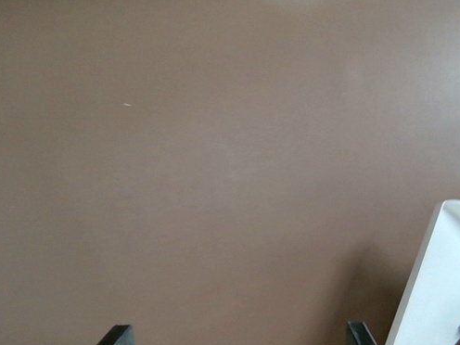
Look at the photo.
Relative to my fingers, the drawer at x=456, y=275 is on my right.
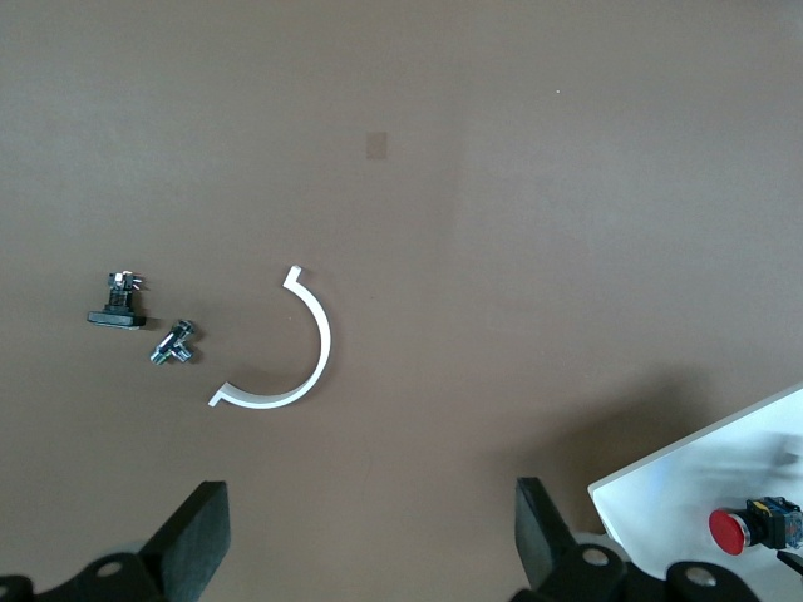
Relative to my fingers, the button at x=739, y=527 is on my right.
